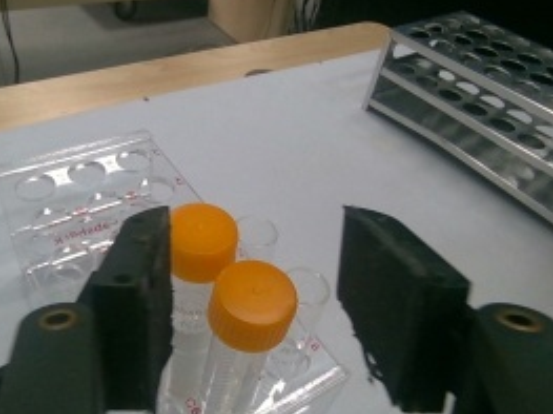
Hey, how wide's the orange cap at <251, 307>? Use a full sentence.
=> The estimated width of the orange cap at <251, 307> is 0.019 metres.
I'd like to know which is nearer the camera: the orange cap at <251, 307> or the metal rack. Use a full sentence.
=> Looking at the orange cap at <251, 307> and the metal rack, what sits nearer the lens is the orange cap.
